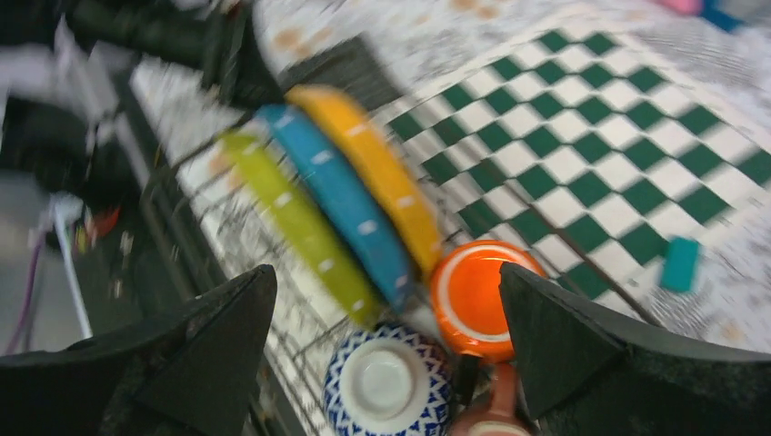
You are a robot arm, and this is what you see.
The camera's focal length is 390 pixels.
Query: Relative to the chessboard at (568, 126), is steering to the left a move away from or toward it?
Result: away from
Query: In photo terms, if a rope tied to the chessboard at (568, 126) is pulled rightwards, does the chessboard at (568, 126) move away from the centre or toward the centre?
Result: away from the centre
